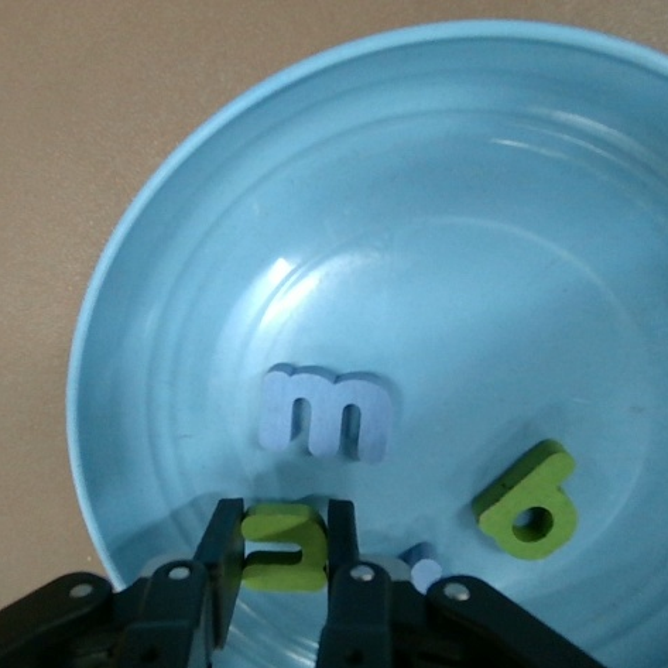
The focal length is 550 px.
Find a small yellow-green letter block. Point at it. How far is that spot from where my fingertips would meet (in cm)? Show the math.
Where the fingertips would meet: at (283, 551), depth: about 16.4 cm
Small yellow-green letter block: at (526, 511), depth: about 16.1 cm
Forward = object depth - fingertip depth = 16.1 - 16.4 = -0.3 cm
Right of the fingertips: about 7.2 cm
Down from the fingertips: about -1.3 cm
Distance = sqrt(forward^2 + right^2 + down^2) = sqrt((-0.3)^2 + 7.2^2 + (-1.3)^2) = 7.3 cm
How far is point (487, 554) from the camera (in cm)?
16.7
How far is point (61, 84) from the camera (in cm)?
15.1
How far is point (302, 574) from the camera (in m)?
0.151
